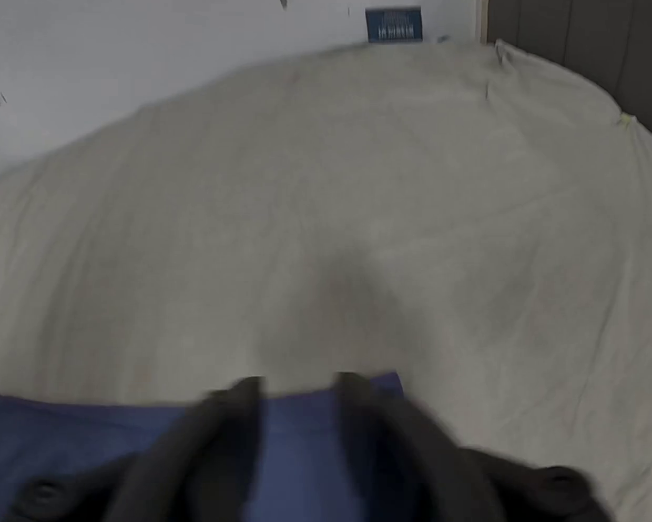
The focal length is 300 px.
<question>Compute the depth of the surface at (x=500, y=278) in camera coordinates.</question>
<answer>214 mm.</answer>
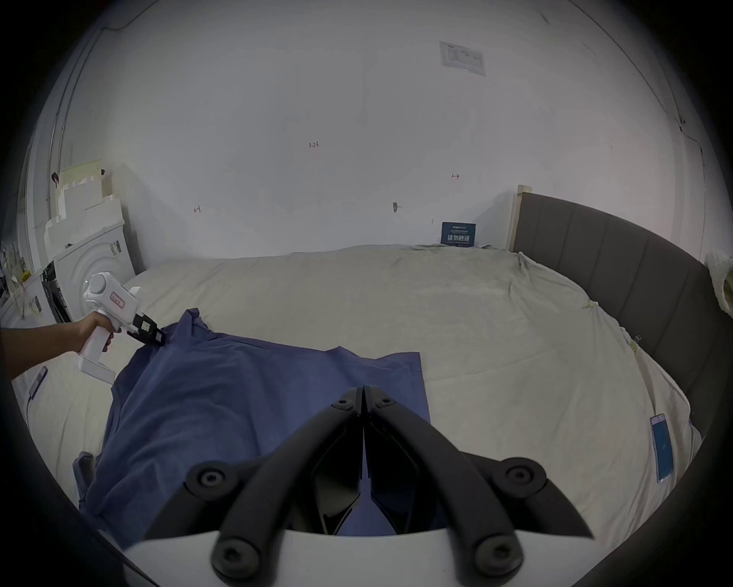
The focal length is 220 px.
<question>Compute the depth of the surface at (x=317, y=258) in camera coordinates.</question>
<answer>806 mm.</answer>
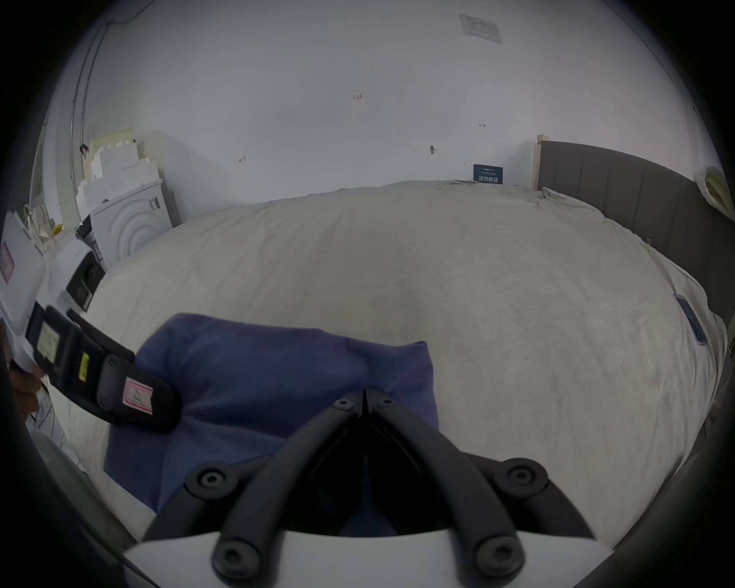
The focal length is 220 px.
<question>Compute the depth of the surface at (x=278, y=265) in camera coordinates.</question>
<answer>310 mm.</answer>
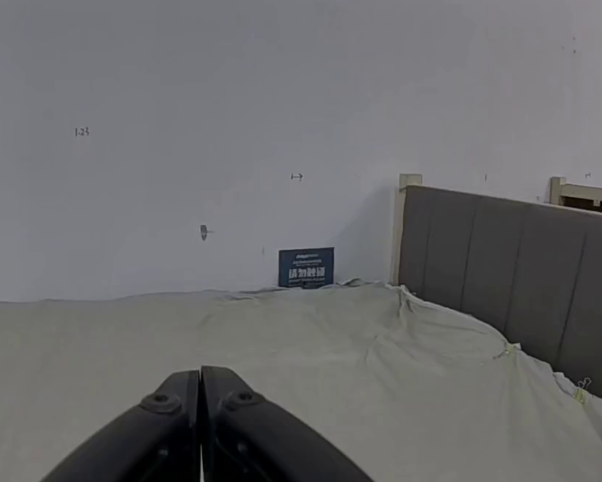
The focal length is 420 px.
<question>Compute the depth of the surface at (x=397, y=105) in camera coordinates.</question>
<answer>1274 mm.</answer>
